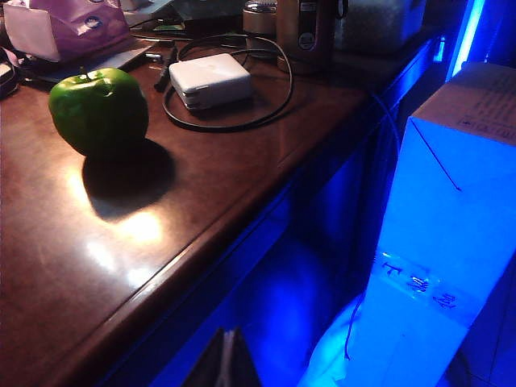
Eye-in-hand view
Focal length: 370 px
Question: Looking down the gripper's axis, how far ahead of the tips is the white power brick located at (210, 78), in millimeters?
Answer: Approximately 350 mm.

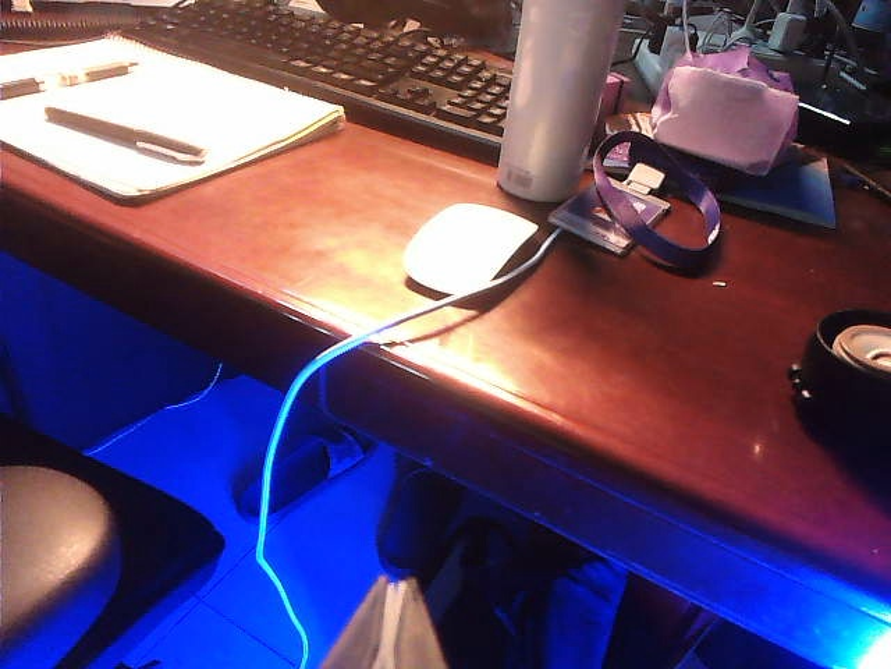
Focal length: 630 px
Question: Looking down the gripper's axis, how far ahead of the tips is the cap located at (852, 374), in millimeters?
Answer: Approximately 175 mm.

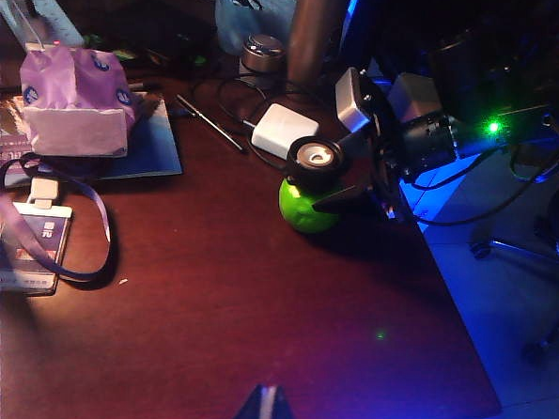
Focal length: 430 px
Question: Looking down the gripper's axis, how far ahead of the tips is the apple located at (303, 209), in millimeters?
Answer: Approximately 374 mm.

